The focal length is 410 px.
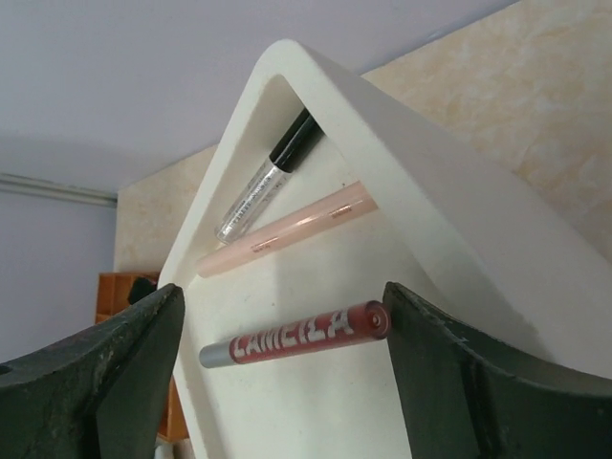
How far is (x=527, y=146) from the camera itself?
0.36m

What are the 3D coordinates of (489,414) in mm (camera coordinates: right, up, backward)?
(32, -32, -72)

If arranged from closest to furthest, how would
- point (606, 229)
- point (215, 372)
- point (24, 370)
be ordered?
point (24, 370) → point (215, 372) → point (606, 229)

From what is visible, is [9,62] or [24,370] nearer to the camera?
[24,370]

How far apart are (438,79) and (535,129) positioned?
11.6 centimetres

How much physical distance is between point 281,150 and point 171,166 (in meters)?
0.67

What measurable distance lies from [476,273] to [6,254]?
1.01 metres

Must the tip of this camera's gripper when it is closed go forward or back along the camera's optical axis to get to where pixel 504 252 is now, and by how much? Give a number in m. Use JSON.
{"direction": "back", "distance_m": 0.026}

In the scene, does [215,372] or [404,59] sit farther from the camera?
[404,59]

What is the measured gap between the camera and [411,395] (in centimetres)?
11.5

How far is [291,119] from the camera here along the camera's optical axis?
0.639 ft

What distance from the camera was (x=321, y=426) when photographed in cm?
17.9

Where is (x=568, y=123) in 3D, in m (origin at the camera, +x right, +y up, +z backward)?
(0.216, 0.087, -0.343)

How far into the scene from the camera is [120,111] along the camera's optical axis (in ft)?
1.96

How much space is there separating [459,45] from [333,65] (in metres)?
0.31

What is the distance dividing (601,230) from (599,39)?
0.507ft

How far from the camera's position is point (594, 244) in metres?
0.32

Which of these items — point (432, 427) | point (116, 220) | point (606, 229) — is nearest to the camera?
point (432, 427)

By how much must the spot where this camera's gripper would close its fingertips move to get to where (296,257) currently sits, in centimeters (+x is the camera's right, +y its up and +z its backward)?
(0.4, 0.8, -5.2)

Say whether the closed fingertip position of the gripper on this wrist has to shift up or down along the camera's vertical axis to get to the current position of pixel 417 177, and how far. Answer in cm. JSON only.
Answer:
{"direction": "up", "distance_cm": 3.7}

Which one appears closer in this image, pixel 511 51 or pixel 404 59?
pixel 511 51

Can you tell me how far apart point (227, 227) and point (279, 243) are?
39 mm

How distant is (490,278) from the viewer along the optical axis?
0.10 meters

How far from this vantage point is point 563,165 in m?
0.34

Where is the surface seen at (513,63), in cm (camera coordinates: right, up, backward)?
(18.9, 15.1, -38.0)

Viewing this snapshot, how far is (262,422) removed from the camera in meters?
0.20

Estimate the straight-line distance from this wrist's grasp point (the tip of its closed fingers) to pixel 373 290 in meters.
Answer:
0.04
